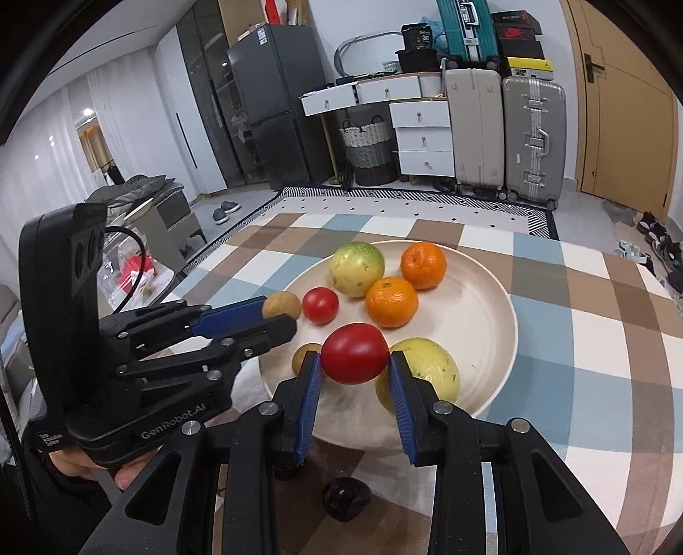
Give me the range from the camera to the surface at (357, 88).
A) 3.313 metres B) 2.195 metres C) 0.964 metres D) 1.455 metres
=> D
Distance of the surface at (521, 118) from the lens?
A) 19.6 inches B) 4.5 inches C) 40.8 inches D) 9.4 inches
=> C
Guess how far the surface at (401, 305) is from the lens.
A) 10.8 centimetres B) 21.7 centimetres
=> B
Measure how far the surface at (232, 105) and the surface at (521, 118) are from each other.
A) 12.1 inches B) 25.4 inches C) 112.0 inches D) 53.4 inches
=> C
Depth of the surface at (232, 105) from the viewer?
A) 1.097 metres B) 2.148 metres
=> B
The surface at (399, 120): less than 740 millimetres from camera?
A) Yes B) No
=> B
